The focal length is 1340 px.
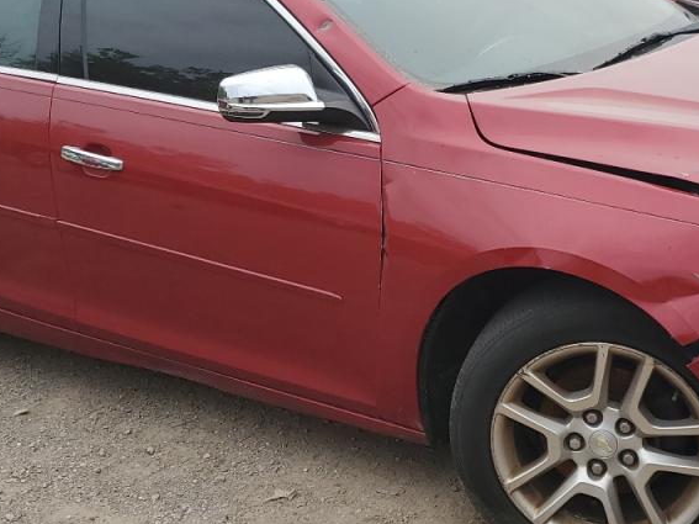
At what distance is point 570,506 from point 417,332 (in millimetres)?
565

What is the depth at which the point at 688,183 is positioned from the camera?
9.36 feet

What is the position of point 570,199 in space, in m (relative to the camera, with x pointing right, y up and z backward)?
(0.49, 0.14, -2.96)

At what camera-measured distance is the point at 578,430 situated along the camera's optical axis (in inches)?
121

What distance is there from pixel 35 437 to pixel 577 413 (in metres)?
1.95

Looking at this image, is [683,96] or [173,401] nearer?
[683,96]

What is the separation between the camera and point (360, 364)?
11.4 ft

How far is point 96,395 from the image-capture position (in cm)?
458

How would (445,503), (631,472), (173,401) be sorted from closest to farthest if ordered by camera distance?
(631,472) → (445,503) → (173,401)

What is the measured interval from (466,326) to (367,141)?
52 cm

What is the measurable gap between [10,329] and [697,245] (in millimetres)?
2530

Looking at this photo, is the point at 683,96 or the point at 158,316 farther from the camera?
the point at 158,316

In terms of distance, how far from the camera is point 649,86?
331cm

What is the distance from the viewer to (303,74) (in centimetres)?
329

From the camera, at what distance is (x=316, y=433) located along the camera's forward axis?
4134 millimetres

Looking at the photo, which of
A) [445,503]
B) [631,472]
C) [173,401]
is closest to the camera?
[631,472]

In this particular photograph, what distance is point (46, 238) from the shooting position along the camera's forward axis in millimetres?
4126

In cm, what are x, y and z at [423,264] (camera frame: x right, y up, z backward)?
(18, -1, -321)

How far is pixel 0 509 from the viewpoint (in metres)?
3.80

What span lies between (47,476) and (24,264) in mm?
680

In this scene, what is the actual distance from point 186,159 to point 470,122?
2.88ft

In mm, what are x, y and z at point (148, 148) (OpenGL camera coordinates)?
(-558, 317, -3762)

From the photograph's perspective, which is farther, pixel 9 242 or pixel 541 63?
pixel 9 242
